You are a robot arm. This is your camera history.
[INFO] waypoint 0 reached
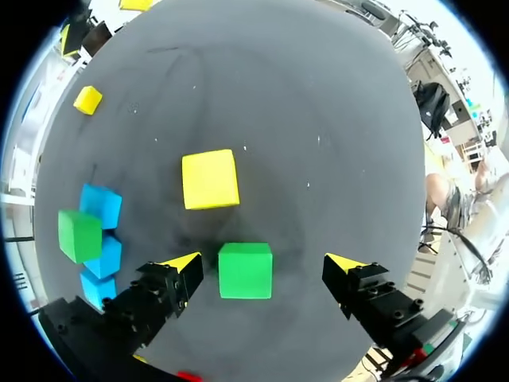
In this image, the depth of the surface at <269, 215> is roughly 4.7 in.
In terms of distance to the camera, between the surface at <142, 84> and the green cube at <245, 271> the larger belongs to the surface at <142, 84>.
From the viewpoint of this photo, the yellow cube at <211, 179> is 3.5 in away.
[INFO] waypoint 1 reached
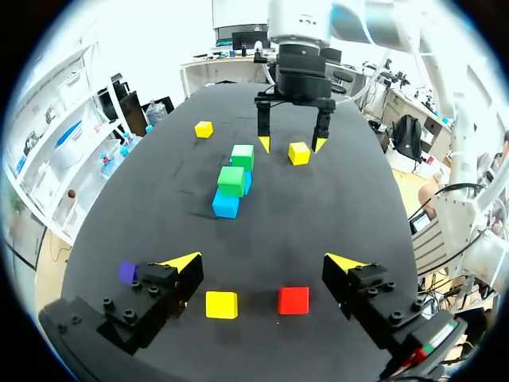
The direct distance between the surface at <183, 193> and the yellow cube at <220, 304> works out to 7.6 in.
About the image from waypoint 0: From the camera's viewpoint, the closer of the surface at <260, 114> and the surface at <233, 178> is the surface at <233, 178>.
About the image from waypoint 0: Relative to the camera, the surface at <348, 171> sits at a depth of 5.1 in.
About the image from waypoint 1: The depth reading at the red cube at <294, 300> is 5.8 in.
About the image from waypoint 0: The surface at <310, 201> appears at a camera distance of 4.9 in.
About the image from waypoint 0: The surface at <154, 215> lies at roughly 4.4 in from the camera.
